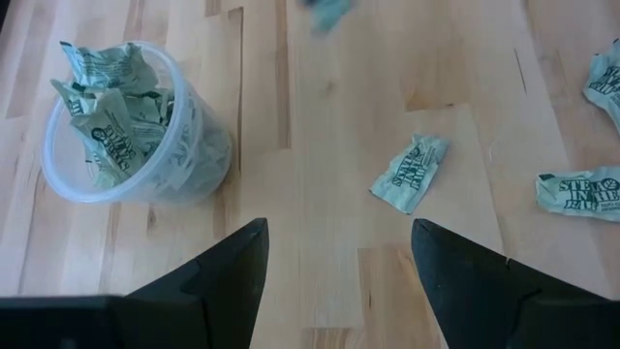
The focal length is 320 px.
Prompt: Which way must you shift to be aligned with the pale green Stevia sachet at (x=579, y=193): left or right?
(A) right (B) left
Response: (A) right

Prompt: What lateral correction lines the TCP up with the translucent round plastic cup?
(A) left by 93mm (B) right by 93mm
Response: (A) left by 93mm

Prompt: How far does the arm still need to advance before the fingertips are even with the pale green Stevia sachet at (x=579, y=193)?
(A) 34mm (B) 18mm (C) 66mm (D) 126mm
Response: (C) 66mm

